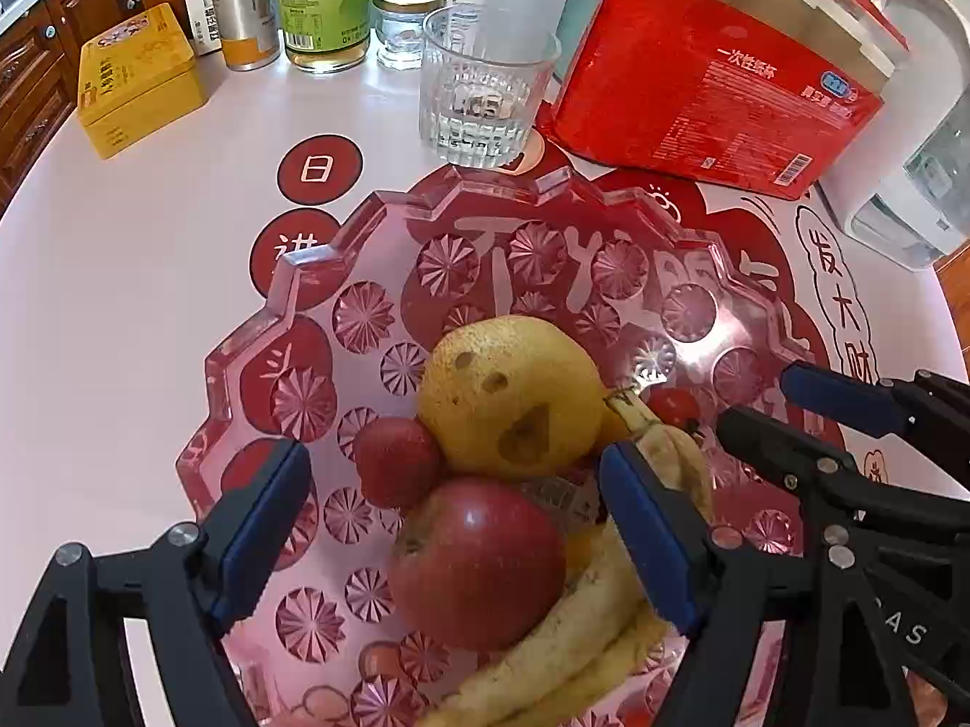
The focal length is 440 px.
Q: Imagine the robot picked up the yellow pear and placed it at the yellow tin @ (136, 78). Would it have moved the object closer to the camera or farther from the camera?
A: farther
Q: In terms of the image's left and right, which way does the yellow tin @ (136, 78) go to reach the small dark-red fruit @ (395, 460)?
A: right
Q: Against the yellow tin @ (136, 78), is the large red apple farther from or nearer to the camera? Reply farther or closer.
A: closer
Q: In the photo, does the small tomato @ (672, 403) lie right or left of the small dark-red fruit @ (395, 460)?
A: right
